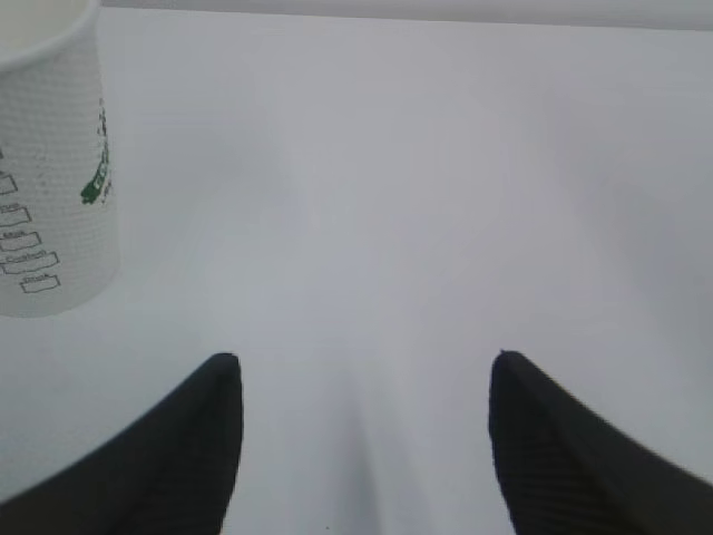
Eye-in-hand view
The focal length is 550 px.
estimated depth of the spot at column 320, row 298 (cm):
25
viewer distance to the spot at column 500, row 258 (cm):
28
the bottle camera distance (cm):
bottle not visible
